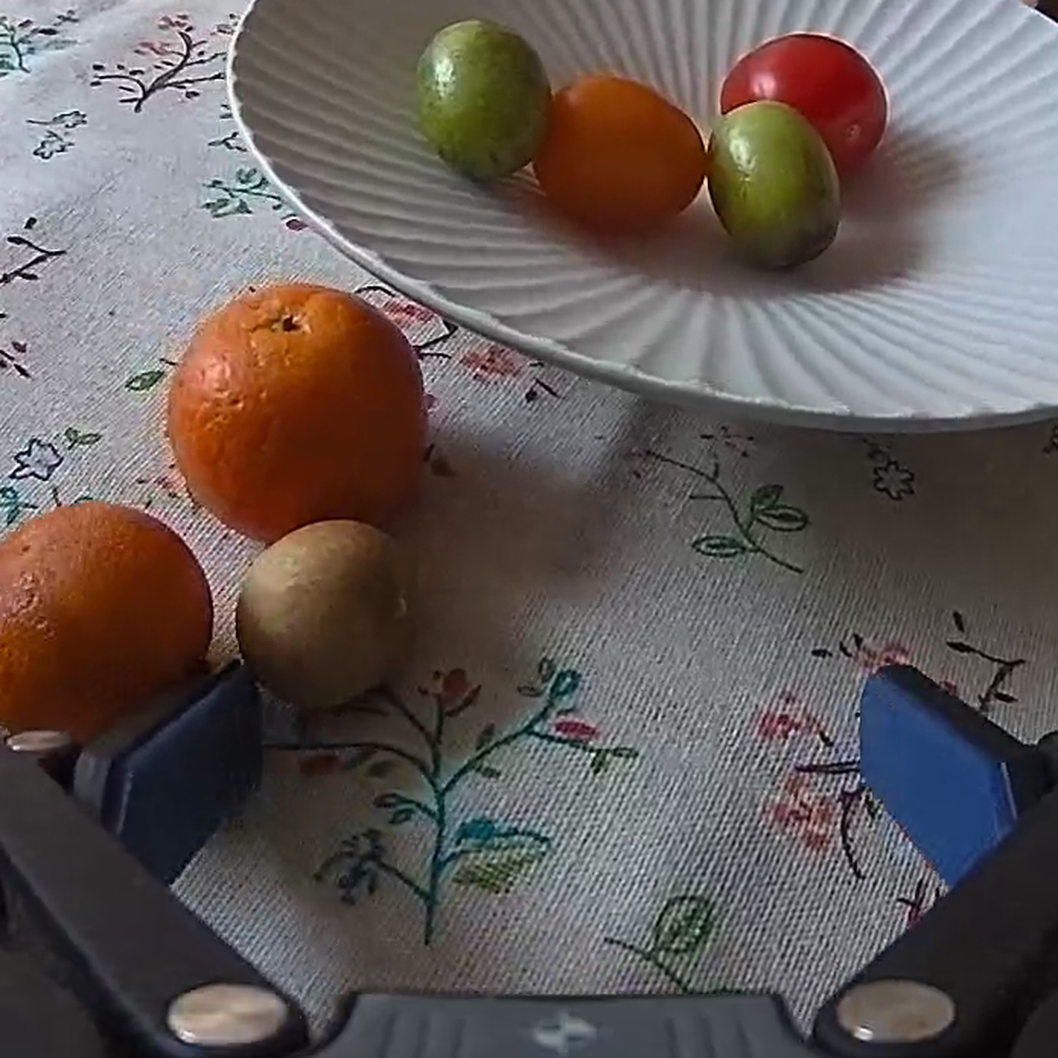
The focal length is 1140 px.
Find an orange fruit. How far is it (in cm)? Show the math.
Pixel: (293, 413)
Edges: (167, 428), (421, 390)
Apparent span = √((421 - 167)² + (428 - 390)²) = 257 px
True span ≈ 3.9 cm
Depth = focal length × true span / apparent span = 1140 × 3.9 / 257 = 17.3 cm
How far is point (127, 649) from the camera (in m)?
0.134
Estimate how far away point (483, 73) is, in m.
0.209
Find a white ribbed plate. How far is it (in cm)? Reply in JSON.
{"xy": [1028, 256], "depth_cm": 22.1}
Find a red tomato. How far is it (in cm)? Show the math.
Pixel: (809, 70)
Edges: (743, 57), (884, 129)
Apparent span = √((884 - 743)² + (129 - 57)²) = 158 px
True span ≈ 3.6 cm
Depth = focal length × true span / apparent span = 1140 × 3.6 / 158 = 26.0 cm
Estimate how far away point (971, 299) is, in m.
0.211
